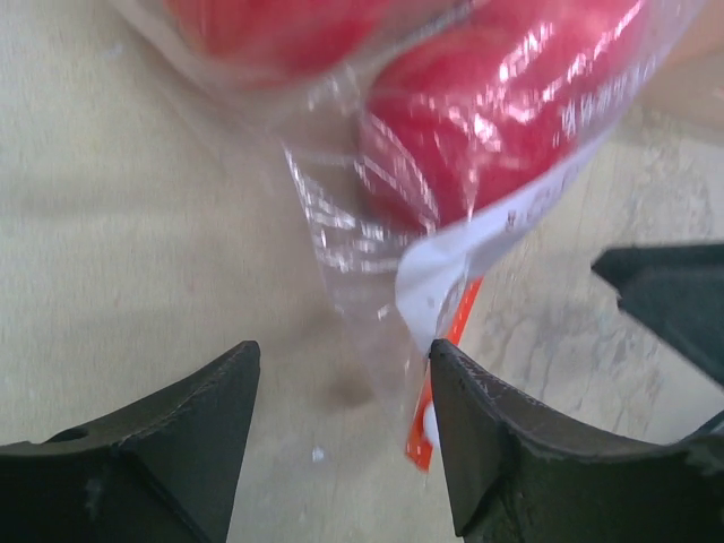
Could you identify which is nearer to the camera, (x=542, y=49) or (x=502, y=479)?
(x=502, y=479)

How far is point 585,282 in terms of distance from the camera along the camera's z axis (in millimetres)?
286

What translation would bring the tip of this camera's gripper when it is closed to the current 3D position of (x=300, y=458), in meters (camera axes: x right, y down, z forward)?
(-0.017, 0.044, 0.016)

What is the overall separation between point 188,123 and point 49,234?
0.174 ft

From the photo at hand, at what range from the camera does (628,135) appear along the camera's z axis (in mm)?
325

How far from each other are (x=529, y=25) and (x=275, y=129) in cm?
9.0

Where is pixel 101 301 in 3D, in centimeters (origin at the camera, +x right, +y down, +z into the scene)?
(-7.8, 0.8, 12.7)

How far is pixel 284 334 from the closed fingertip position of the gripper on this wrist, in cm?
2.6

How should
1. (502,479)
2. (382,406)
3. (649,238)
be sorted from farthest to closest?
(649,238) → (382,406) → (502,479)

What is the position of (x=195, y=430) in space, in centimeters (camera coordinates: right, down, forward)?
(-3.6, 3.3, 9.2)

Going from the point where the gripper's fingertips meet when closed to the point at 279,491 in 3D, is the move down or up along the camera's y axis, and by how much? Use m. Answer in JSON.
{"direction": "down", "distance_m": 0.054}

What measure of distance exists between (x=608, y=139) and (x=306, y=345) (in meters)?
0.268

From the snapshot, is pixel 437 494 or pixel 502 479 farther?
pixel 437 494

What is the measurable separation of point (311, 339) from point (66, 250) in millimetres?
84

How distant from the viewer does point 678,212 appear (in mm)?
379

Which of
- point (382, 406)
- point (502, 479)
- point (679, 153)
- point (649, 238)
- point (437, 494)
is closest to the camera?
point (502, 479)

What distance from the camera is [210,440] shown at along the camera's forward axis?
101 mm

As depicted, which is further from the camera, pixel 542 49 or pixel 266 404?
pixel 266 404

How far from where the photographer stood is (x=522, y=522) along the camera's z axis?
0.066 meters

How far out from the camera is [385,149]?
0.128m

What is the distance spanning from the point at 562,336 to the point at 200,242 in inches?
8.70

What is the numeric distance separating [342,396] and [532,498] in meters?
0.120

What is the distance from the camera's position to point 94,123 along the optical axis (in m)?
0.127

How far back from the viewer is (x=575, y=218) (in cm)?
28.0

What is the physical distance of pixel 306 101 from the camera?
16.2 centimetres

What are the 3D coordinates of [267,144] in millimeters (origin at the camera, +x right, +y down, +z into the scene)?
(-36, -47, 158)

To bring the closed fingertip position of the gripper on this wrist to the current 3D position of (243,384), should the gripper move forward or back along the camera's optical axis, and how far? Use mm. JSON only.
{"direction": "back", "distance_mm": 19}
